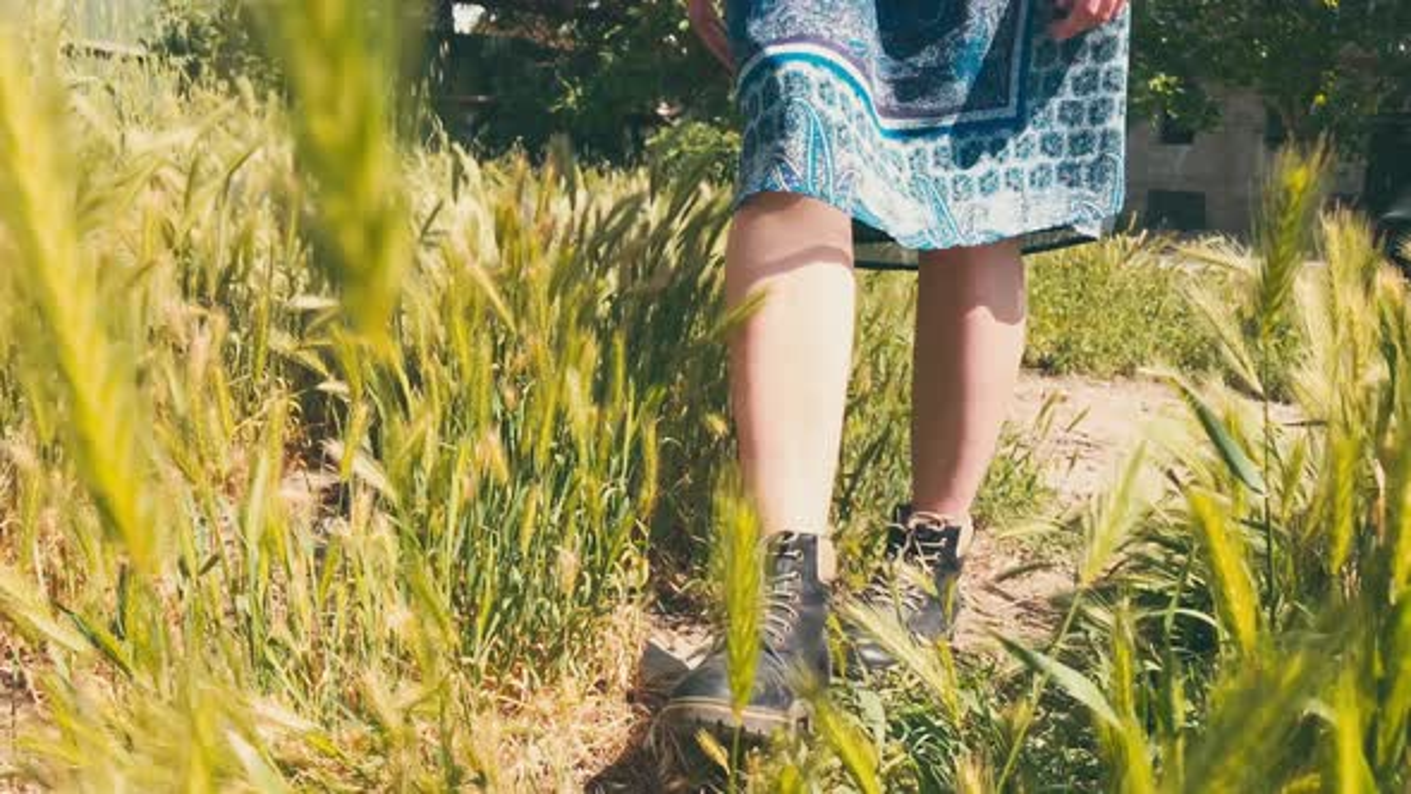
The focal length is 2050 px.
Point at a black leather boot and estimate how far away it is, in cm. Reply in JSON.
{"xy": [776, 656], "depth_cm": 179.2}
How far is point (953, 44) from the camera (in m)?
2.037
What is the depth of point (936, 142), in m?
2.052
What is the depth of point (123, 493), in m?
1.099
